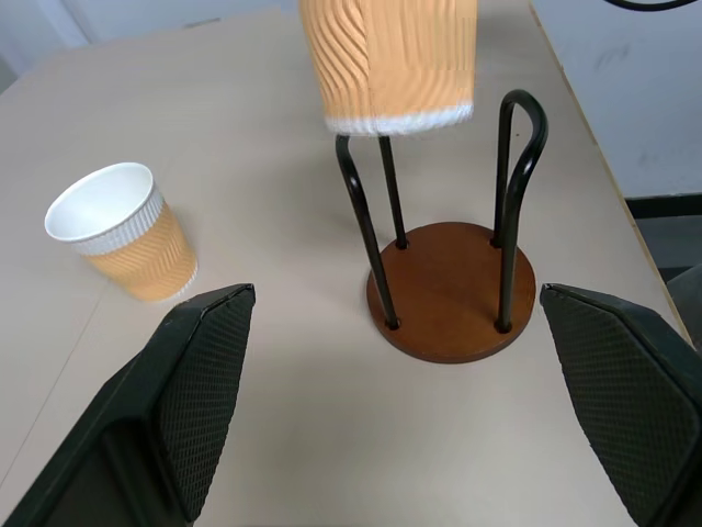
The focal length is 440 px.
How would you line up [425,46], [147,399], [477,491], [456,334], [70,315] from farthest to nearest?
[70,315]
[456,334]
[477,491]
[425,46]
[147,399]

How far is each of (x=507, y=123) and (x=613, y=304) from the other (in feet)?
0.53

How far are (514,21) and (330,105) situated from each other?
0.41 metres

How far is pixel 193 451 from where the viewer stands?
6.9 cm

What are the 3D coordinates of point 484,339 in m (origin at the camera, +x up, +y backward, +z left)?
(-0.042, -0.243, -0.075)

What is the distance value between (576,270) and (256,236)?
0.762 feet

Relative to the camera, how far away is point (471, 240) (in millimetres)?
292

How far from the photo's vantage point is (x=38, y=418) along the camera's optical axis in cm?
28.8

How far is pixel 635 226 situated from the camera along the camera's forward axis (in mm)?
280

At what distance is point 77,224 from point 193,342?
0.911ft

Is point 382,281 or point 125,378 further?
point 382,281

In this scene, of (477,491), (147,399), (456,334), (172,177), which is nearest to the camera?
(147,399)

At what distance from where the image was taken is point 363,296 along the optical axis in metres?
0.29

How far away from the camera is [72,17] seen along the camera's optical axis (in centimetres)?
80.9

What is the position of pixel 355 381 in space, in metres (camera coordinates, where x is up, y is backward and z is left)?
(-0.069, -0.255, -0.003)

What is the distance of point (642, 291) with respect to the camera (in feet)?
0.83

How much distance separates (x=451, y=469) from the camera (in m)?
0.21

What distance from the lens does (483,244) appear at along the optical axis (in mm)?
289

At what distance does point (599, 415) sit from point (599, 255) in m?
0.23

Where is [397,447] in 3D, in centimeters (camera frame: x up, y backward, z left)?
(-9.6, -22.7, -2.4)

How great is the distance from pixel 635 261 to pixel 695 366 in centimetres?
23.7

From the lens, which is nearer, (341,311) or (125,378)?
(125,378)

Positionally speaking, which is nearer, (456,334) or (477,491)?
(477,491)
